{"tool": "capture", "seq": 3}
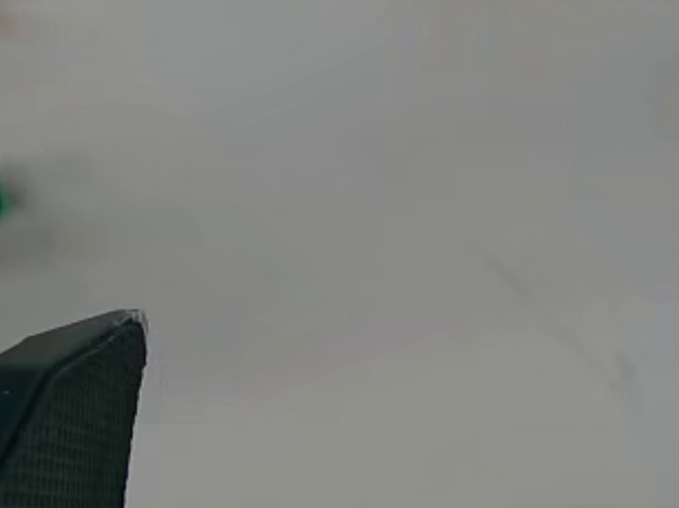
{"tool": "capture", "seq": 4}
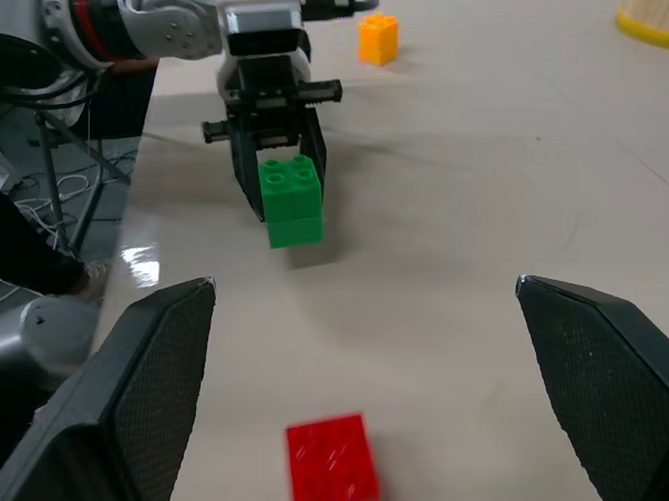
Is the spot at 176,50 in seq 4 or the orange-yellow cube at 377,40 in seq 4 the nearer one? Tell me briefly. Closer: the spot at 176,50 in seq 4
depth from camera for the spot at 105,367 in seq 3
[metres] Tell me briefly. Approximately 0.087 metres.
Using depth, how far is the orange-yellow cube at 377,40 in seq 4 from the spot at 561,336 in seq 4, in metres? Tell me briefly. roughly 0.431 metres
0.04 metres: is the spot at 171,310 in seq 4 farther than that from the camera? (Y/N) Y
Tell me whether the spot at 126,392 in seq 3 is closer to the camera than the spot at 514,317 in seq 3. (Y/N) Y
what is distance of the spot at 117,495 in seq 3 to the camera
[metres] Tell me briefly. 0.092 metres or so.
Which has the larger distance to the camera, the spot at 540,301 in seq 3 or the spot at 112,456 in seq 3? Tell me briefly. The spot at 540,301 in seq 3, by depth.
